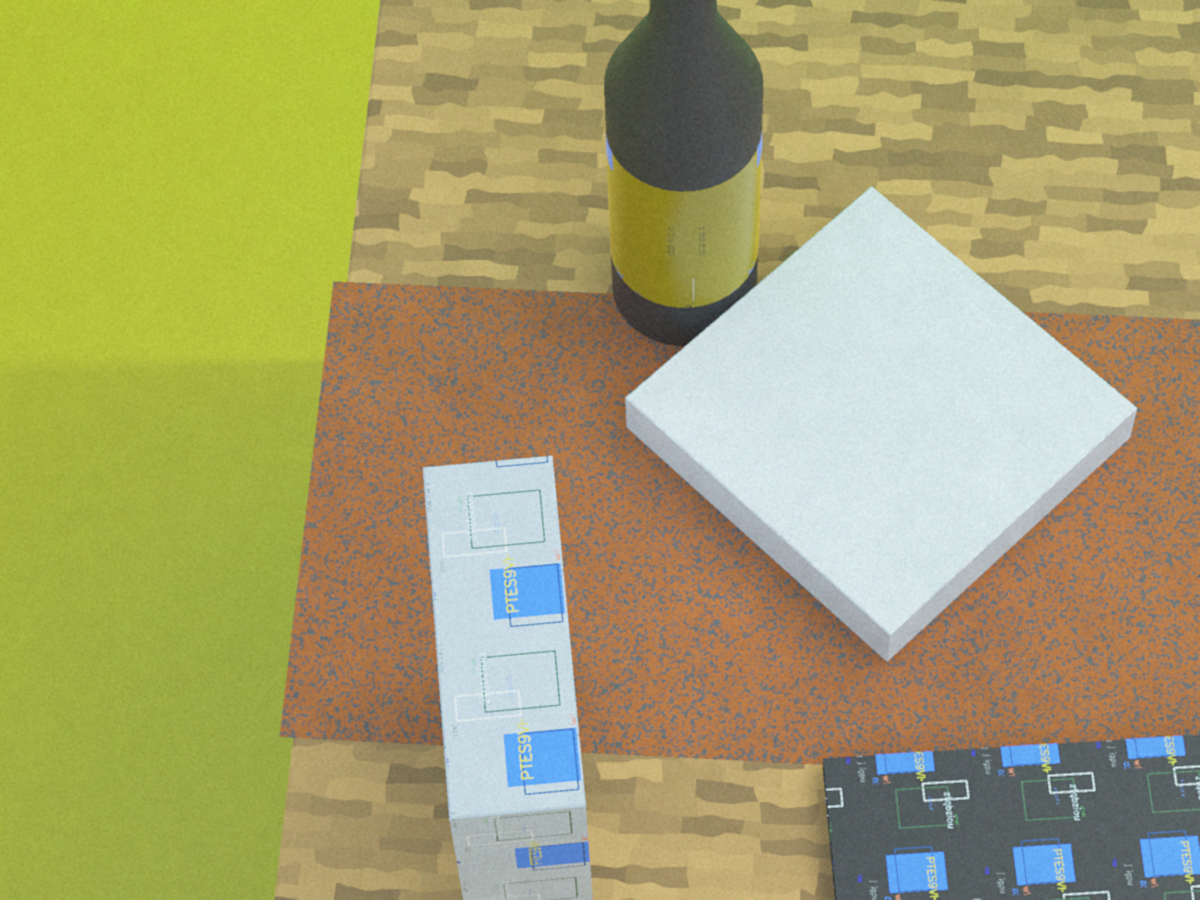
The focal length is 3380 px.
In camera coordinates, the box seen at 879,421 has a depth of 1.69m.
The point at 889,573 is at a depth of 1.65m.
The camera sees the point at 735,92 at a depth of 1.58m.
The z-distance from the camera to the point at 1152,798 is 1.62m.
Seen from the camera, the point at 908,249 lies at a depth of 1.74m.
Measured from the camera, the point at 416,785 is 1.64m away.
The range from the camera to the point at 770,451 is 1.69m.
